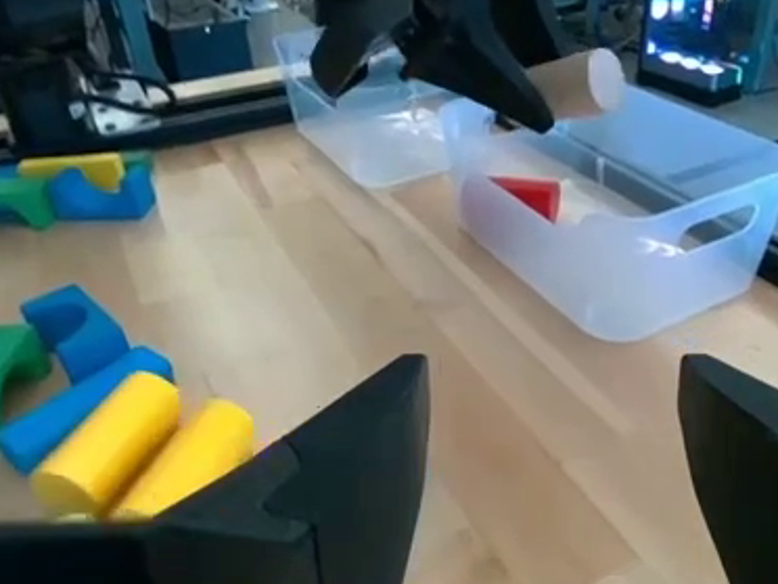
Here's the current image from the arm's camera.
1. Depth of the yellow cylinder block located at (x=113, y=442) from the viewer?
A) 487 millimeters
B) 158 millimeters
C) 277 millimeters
C) 277 millimeters
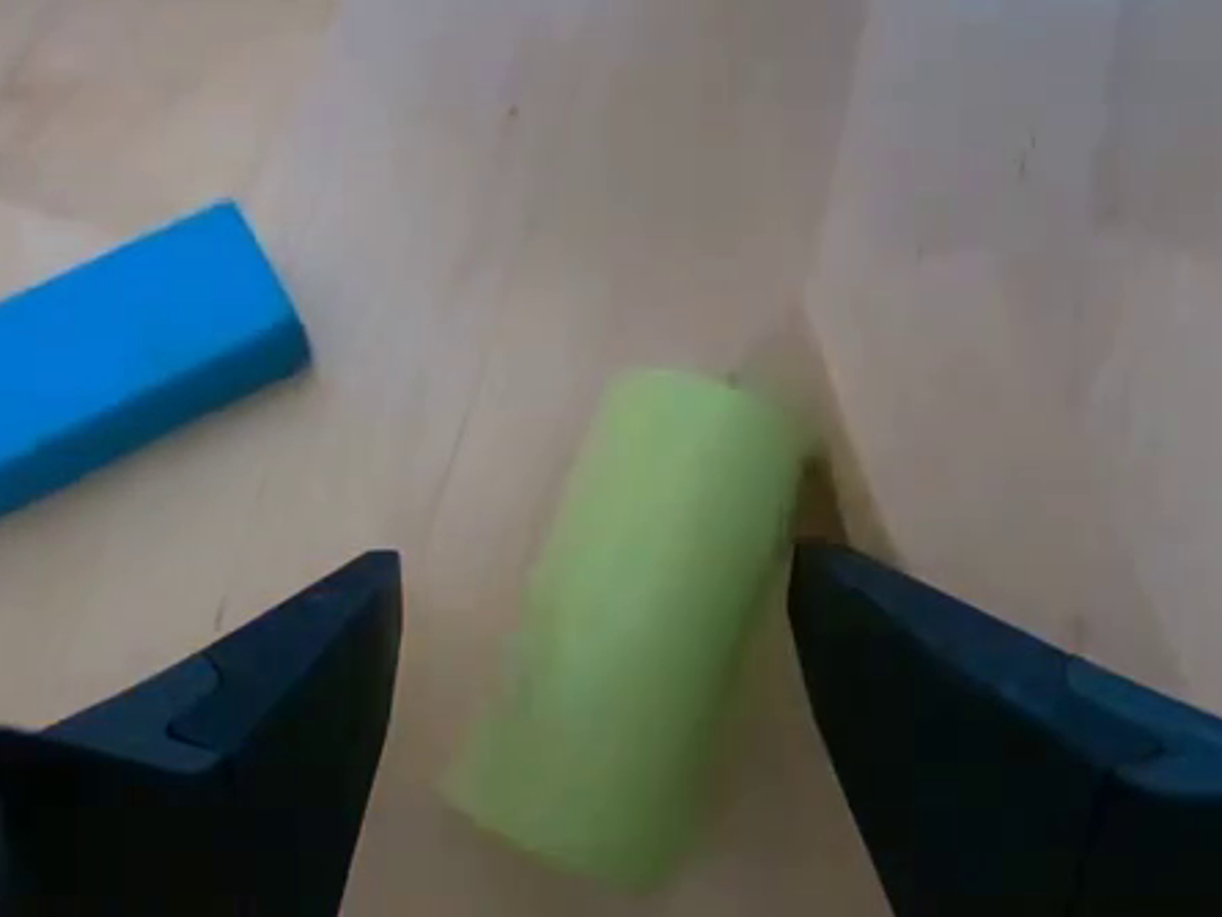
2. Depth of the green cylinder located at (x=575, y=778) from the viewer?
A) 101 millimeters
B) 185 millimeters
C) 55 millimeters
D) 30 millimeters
A) 101 millimeters
